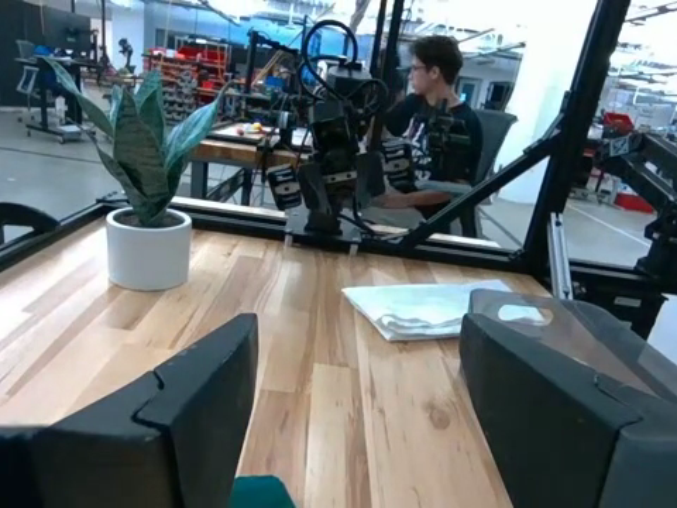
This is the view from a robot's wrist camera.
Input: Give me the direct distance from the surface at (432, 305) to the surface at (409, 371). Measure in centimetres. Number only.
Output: 14.9
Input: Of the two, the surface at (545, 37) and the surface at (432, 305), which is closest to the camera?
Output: surface at (432, 305)
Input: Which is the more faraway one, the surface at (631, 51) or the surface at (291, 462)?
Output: surface at (631, 51)
